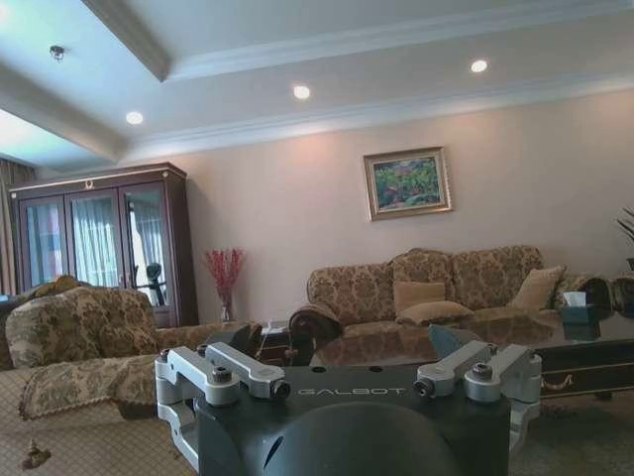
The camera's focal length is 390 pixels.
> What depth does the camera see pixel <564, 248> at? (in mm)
~3662 mm
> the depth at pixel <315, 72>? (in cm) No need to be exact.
~315 cm
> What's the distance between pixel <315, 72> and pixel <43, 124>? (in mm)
~2183 mm
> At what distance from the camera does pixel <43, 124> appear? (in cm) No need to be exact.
~302 cm
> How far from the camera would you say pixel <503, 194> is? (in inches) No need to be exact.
~147 in
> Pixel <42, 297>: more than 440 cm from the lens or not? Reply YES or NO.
NO
